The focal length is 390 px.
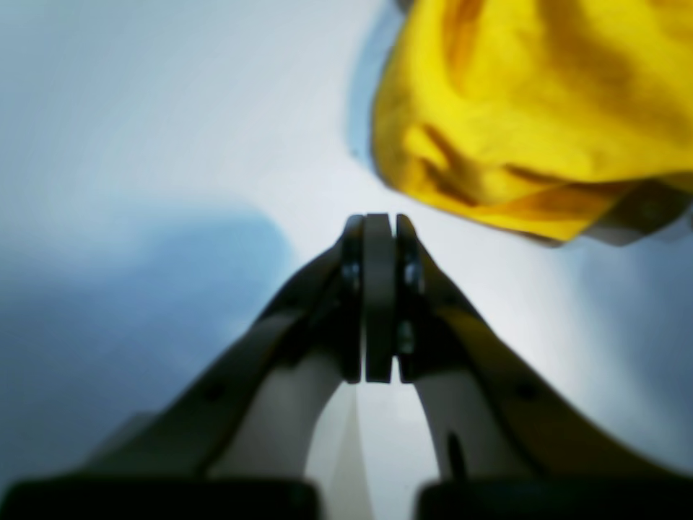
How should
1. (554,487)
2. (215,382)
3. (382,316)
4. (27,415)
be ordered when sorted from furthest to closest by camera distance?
(27,415), (382,316), (215,382), (554,487)

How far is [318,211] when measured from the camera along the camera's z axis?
0.500ft

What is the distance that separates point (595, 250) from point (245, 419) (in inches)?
6.50

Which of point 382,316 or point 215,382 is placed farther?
point 382,316

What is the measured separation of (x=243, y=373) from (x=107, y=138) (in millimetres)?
119

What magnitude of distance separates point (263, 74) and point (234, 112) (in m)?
0.018

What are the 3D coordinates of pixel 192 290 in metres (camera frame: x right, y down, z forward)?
(-0.055, 0.011, 0.146)

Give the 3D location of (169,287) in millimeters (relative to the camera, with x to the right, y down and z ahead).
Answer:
(-63, 10, 145)

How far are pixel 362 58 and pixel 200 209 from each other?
0.086m

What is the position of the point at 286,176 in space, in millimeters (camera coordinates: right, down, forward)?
(-22, -32, 151)

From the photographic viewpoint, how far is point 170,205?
0.145 meters

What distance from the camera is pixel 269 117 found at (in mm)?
152

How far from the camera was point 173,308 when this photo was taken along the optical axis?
0.145 meters

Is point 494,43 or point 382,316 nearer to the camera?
point 382,316

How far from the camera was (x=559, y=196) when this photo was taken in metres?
0.159

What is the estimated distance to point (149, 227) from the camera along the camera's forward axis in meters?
0.144

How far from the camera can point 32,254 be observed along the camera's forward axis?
140mm

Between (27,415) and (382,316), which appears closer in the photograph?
(382,316)

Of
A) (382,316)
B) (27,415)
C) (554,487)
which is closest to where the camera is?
(554,487)

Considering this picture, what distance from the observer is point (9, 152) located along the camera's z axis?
14.1cm

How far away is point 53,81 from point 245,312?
0.343ft

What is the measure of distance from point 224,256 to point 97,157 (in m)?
0.055

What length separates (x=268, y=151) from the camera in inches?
5.95
